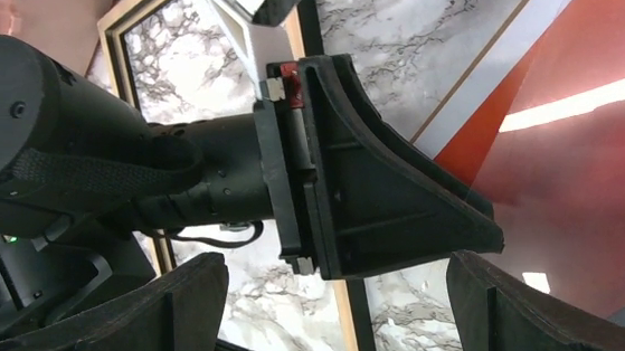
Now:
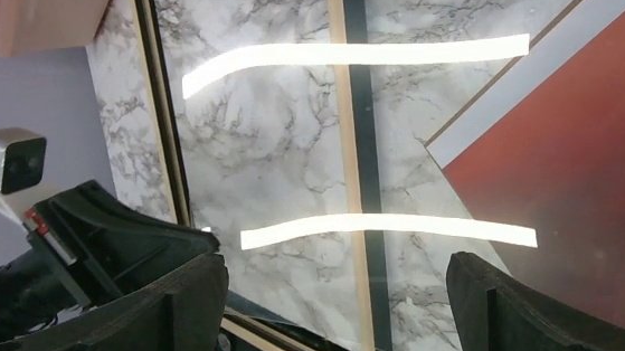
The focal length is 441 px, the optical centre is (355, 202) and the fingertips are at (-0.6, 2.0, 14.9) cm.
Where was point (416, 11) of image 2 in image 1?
[369, 52]
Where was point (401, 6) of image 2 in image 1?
[356, 48]
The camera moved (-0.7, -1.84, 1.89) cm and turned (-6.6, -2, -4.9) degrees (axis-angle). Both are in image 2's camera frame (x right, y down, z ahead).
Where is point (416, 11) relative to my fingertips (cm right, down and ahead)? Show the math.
In image 1: (369, 52)
Lens distortion: small
Corrected for the turn = (369, 52) rotated by (6.6, 2, 4.9) degrees = (401, -5)
Disparity in y = -5 - 11 = -16 px
Pixels from centre = -5 - 202 = -207 px
Depth = (focal length × move down - pixels from centre × move ahead) / disparity = (441 × (-1.84) - (-207) × 1.89) / (-16) = (-811.44 - (-391.23)) / (-16) = -420.21 / (-16) = 26.3 cm
Right of the camera = (x - centre x) × depth / focal length = (416 - 355) × 26.3 / 441 = 3.6 cm
Down from the camera = (y - centre y) × depth / focal length = (11 - 202) × 26.3 / 441 = -11.4 cm
From the fingertips = (right, down, depth) - fingertips = (3.6, -11.4, 26.3) - (-0.6, 2.0, 14.9) = (4.2, -13.4, 11.4) cm
Between the fingers? no
